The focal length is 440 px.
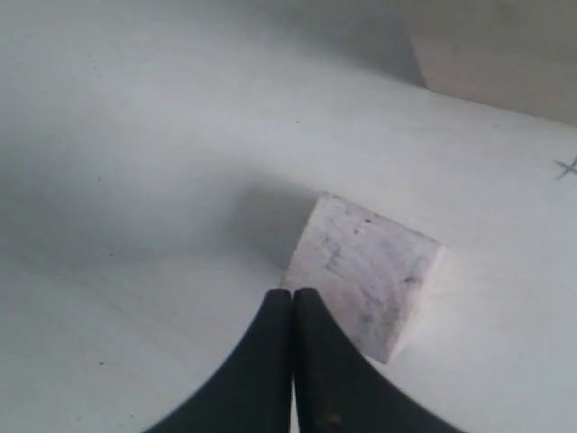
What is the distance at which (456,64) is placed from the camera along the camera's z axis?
0.137 m

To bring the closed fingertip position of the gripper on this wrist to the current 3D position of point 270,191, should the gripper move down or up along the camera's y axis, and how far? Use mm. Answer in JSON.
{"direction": "up", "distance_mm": 37}

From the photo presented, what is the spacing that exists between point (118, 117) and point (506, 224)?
0.630 feet

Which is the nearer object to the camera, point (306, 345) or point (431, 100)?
point (306, 345)

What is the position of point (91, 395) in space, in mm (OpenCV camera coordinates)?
(-97, 98, 223)

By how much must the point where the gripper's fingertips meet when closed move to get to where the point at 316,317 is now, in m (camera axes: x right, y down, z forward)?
(0.005, -0.007, -0.022)

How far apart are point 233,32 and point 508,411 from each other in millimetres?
191

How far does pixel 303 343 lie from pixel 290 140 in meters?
0.117

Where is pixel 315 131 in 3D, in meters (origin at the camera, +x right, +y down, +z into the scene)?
(0.012, -0.029, 0.189)

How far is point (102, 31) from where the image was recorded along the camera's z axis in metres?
0.250

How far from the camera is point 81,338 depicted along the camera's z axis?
0.756 ft

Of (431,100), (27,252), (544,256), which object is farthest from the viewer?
(27,252)

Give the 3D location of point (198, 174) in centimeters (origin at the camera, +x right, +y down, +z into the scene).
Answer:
(-4.2, -1.1, 21.2)

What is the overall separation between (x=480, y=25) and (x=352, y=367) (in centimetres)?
8.7

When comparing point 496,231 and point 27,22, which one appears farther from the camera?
point 27,22

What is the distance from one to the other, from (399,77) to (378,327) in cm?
10.1

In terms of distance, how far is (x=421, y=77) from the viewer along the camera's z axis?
0.172 m

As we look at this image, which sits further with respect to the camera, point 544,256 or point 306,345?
point 544,256

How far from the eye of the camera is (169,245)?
21.4cm

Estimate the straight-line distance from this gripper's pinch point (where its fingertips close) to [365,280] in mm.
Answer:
23

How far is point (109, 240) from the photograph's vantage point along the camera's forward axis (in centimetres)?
23.0

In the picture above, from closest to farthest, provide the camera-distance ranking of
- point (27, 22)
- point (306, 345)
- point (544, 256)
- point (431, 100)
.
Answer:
point (306, 345) < point (544, 256) < point (431, 100) < point (27, 22)

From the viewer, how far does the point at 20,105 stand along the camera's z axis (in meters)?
0.273

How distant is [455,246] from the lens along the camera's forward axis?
0.529 feet

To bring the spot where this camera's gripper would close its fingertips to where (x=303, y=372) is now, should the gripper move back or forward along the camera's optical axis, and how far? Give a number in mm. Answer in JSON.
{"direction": "back", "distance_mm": 33}

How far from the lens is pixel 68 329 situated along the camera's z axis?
235 mm

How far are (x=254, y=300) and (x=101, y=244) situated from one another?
3.70 inches
